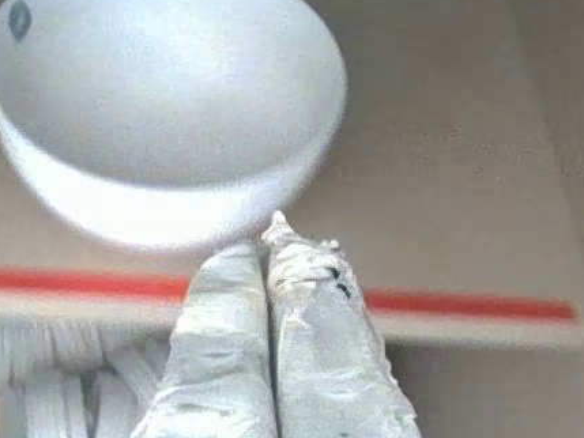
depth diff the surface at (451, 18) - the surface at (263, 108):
10 cm
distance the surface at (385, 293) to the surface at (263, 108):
8 cm
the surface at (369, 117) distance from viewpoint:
39 cm
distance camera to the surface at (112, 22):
35 cm
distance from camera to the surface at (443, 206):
36 cm
